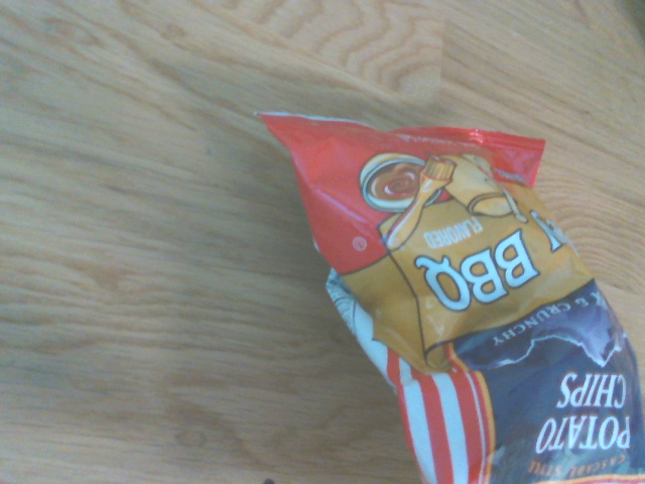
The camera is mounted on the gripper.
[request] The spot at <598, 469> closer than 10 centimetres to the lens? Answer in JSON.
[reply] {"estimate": false}
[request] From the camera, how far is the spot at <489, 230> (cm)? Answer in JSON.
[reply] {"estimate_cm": 18.3}
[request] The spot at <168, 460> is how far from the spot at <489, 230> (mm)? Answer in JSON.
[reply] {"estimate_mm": 116}
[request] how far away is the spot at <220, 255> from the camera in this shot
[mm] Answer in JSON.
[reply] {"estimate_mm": 202}
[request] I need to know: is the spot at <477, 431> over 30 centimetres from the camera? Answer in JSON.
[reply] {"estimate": false}
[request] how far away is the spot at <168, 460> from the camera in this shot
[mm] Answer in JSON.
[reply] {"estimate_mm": 178}
